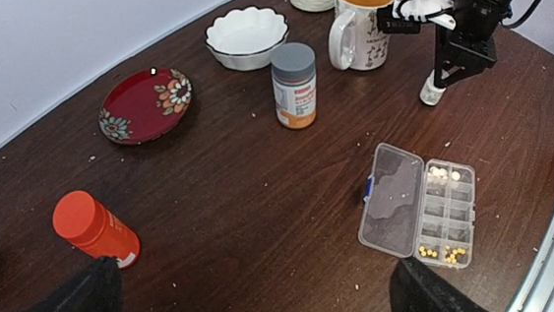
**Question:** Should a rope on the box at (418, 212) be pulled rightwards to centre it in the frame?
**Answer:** No

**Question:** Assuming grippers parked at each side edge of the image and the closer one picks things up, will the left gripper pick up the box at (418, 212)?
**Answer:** No

